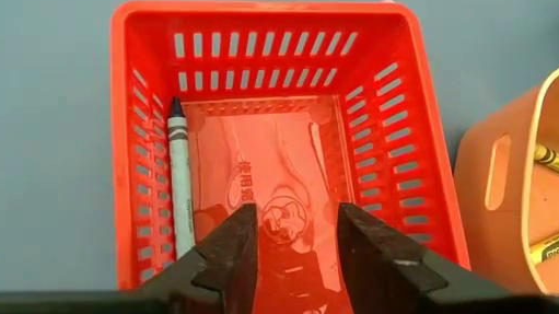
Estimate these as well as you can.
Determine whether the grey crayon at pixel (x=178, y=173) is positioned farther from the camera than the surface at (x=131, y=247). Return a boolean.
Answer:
True
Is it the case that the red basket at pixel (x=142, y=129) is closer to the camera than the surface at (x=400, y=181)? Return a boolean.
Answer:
True
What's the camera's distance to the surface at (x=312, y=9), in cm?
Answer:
I'd say 13.1 centimeters.
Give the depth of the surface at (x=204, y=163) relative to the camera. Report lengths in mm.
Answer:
Depth: 167 millimeters.
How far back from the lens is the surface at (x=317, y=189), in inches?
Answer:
It's about 6.9 inches away.
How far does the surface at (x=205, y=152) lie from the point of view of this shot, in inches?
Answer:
About 6.6 inches from the camera.
